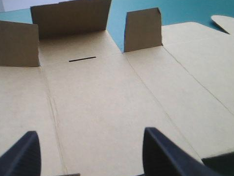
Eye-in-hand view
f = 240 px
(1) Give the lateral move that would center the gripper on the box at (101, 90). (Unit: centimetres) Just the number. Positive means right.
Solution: 2.3
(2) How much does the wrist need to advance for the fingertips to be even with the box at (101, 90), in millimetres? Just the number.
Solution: 300
